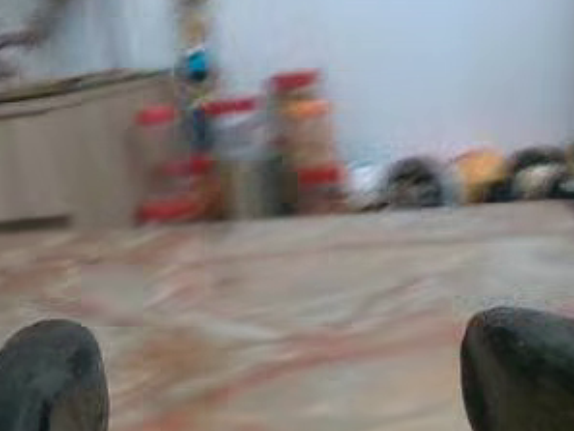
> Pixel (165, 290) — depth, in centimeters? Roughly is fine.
Roughly 72 centimeters from the viewpoint.
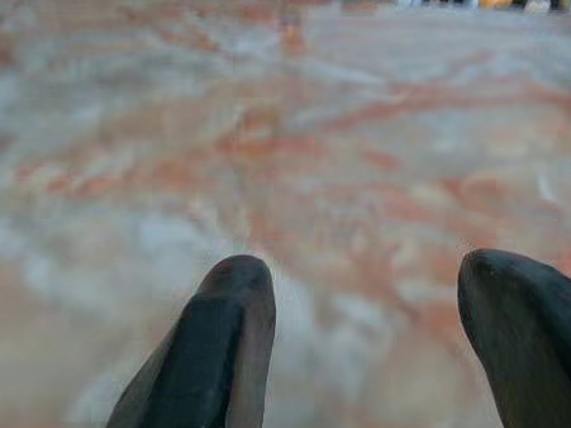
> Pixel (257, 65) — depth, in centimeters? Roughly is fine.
Roughly 47 centimeters from the viewpoint.
